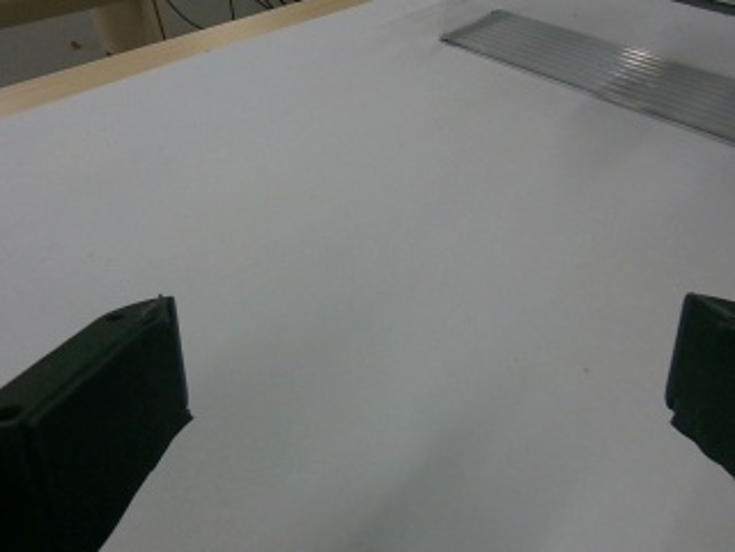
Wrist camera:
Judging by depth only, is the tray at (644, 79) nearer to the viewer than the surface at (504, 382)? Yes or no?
no
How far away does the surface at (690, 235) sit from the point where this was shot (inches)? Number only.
9.7
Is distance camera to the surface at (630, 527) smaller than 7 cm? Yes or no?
no
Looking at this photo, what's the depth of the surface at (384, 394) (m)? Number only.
0.184
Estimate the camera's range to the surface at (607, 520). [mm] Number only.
154
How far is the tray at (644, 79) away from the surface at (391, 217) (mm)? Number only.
249
